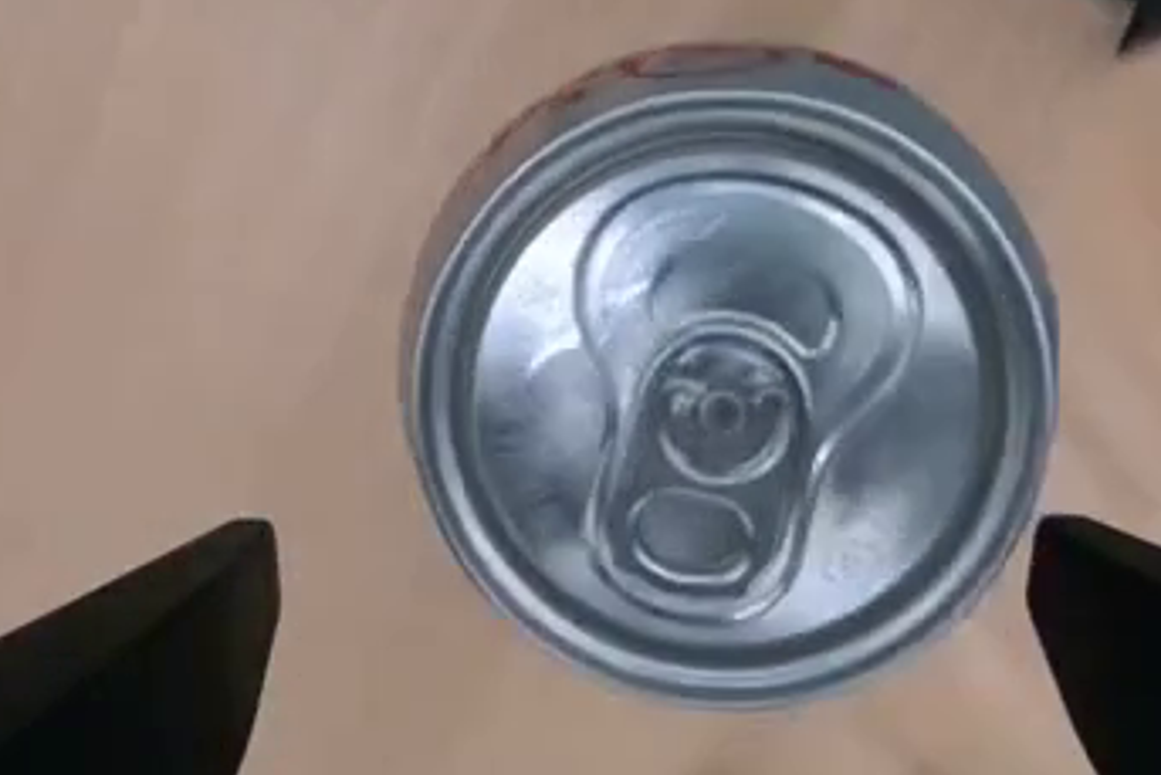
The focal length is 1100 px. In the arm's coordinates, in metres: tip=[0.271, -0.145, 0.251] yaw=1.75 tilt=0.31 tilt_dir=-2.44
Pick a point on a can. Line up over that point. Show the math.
Can: pixel (739, 370)
Going straight down, the gripper lands at: (675, 528)
Offset right in the image ≈ 0.006 m
Offset up in the image ≈ 0.017 m
Image right, in the arm's axes = (cos(yaw), sin(yaw)) = (cos(1.75), sin(1.75)) = (-0.178, 0.984)
Image up, in the arm's axes = (-sin(yaw), cos(yaw)) = (-0.984, -0.178)
Move = offset right × image right + offset up × image up = 0.006 × (-0.178, 0.984) + 0.017 × (-0.984, -0.178) = (-0.018, 0.003) m
Goal = tip + move = (0.271, -0.145) + (-0.018, 0.003) = (0.253, -0.142) m
Length of the move = √((-0.018)² + 0.003²) = 0.018 m
Already lined up (within 0.02 m)? 0.018 < 0.02, so yes
